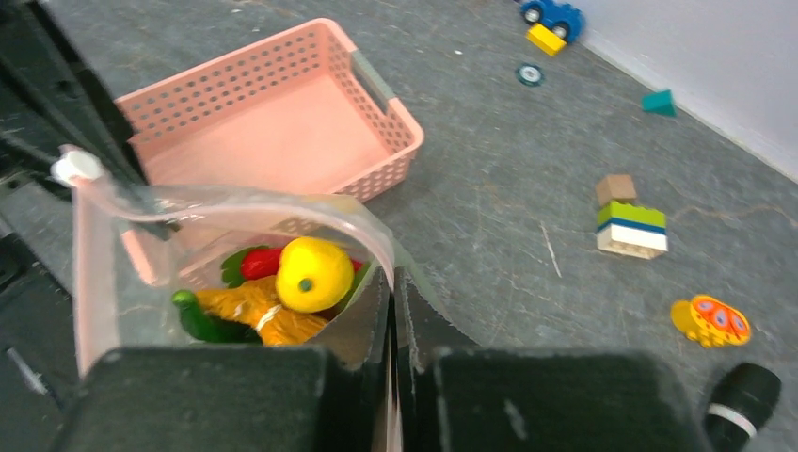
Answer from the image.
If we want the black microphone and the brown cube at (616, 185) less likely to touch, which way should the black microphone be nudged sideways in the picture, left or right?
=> right
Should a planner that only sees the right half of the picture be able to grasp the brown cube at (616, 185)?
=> yes
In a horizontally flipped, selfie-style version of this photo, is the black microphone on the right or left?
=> left
